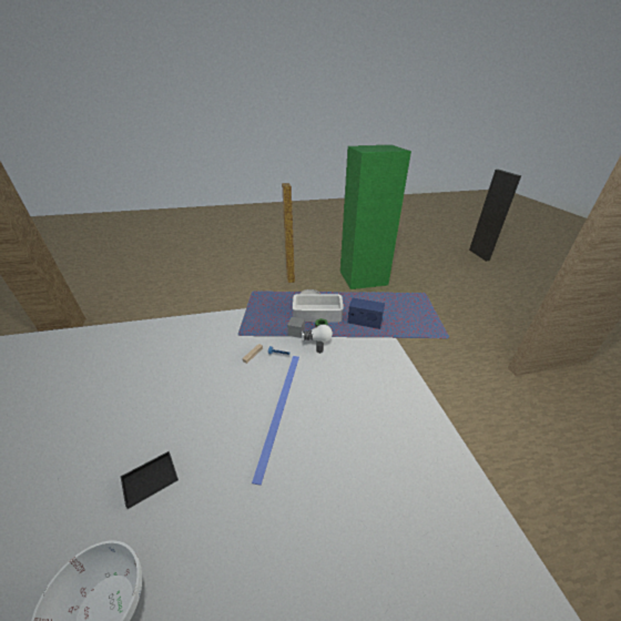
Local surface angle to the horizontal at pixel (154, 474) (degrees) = 0
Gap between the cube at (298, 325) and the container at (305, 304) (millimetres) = 27
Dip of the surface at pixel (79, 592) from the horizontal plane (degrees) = 55
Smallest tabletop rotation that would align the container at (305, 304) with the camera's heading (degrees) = 89
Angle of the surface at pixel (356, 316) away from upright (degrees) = 0
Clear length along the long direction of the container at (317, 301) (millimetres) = 124
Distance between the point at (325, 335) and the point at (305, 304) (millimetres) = 177
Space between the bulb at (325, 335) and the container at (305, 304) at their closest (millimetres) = 54
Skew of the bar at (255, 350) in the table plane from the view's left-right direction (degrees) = 59
